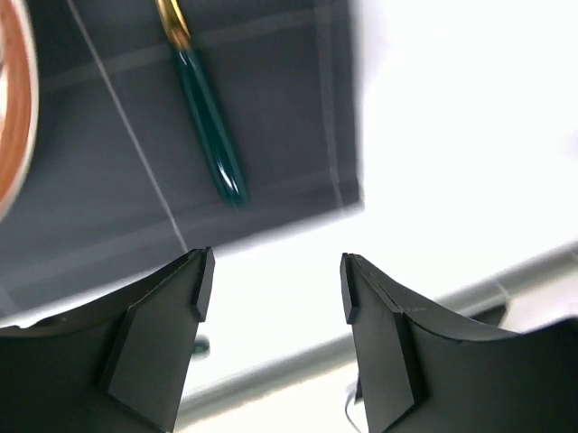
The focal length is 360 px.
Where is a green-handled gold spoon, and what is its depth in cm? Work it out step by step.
Location: (223, 164)
Endpoints: (189, 106), (214, 97)
Size in pixels = sqrt((214 - 189)^2 + (106 - 97)^2) = 27 px
True size: about 1.3 cm
Distance = focal length * true size / size in pixels = 360 * 1.3 / 27 = 17.3 cm
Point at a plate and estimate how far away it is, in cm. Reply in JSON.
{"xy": [19, 76], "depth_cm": 11.4}
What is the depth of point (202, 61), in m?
0.159
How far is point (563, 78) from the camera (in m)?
0.243
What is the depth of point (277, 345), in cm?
32.6
